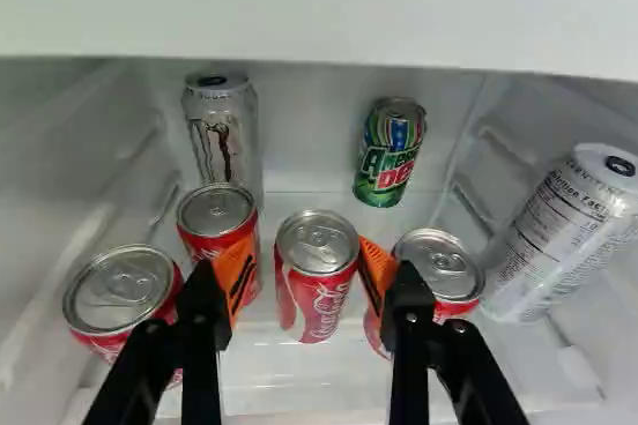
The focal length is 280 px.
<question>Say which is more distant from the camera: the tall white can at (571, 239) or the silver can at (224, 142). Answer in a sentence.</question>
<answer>In terms of distance to the camera, between the tall white can at (571, 239) and the silver can at (224, 142) the larger belongs to the silver can.</answer>
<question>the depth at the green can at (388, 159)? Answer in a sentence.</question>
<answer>The green can at (388, 159) is at a depth of 30.0 centimeters.</answer>
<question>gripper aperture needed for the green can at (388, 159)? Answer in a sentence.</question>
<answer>Measured across, the green can at (388, 159) comes to 6.2 centimeters.</answer>
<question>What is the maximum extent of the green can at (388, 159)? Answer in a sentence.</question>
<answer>The longest visible dimension of the green can at (388, 159) is 12.8 centimeters.</answer>
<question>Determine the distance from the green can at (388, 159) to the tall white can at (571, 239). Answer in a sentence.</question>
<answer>The green can at (388, 159) and the tall white can at (571, 239) sit about 16.4 centimeters from each other.</answer>
